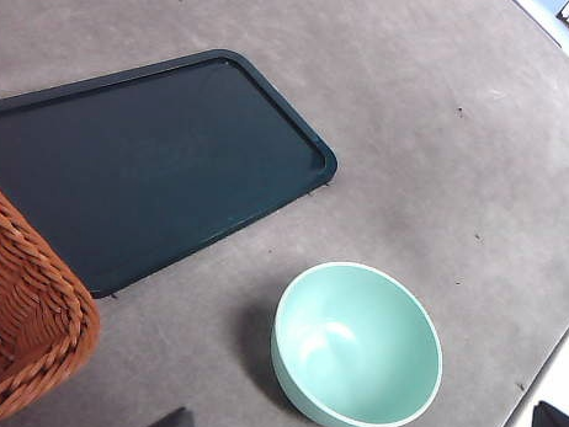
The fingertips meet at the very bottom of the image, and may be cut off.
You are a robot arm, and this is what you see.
By how much should the gripper move forward to bring its tips level with the basket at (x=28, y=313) (m)? Digits only.
Answer:
0.168
Move the end effector until it points at the tray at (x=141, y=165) — how far in each direction, sideways and vertical (m)?
Answer:
0.171 to the left / 0.008 up
Lateral offset direction of the basket relative to the TCP: left or right?
Answer:
left
